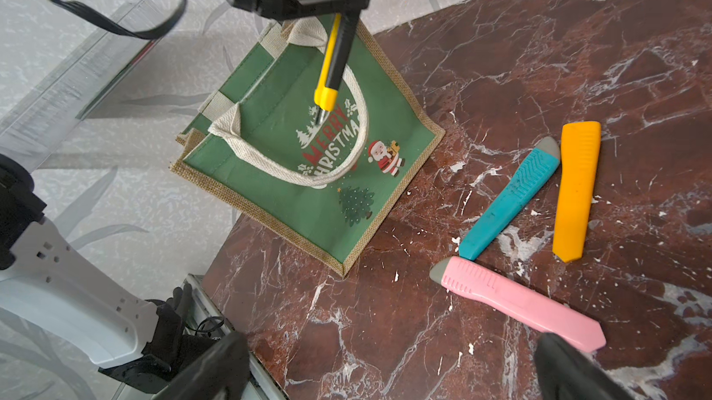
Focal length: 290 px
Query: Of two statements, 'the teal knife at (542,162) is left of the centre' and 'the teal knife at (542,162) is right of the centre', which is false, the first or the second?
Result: The first.
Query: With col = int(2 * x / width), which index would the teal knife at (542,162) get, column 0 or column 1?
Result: Column 1.
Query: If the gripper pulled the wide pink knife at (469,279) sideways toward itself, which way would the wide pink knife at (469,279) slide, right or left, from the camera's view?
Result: Left.
